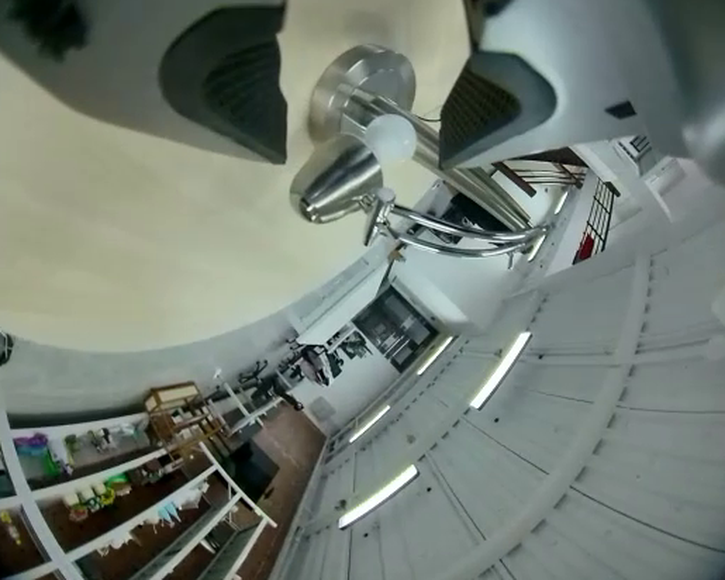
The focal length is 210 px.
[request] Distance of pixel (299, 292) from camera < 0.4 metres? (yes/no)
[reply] No.
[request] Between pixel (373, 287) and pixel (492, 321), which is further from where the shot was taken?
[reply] pixel (492, 321)
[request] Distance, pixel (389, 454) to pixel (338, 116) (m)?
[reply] 4.58
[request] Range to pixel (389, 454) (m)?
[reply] 3.42
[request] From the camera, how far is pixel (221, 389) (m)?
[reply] 3.21
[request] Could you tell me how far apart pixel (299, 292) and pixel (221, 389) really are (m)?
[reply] 3.93
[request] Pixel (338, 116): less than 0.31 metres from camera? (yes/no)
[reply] Yes.
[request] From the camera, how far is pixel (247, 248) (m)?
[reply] 0.28
